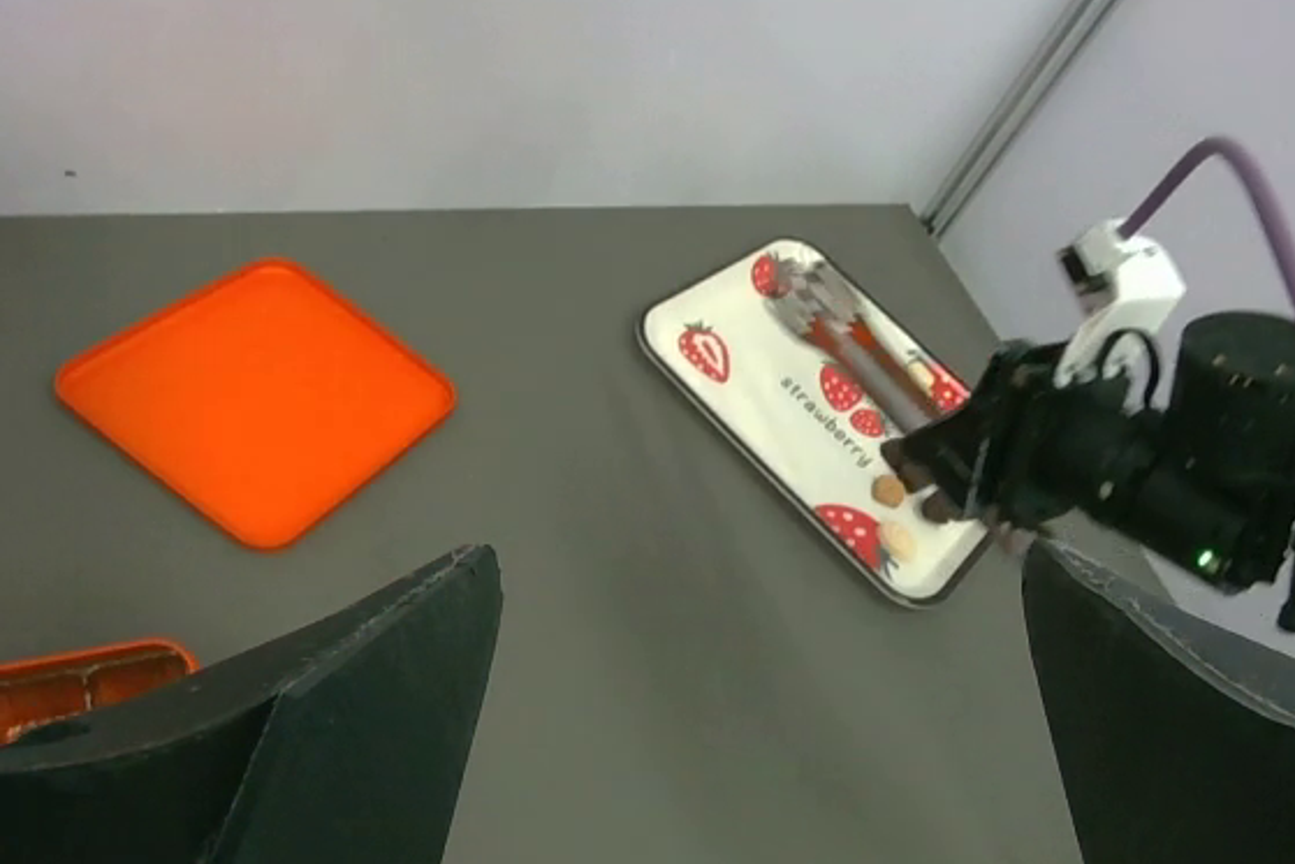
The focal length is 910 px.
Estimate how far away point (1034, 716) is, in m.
0.722
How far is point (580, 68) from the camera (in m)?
0.723
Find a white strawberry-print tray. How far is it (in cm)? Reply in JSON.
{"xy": [795, 413], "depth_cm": 80.4}
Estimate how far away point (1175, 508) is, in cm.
40.2
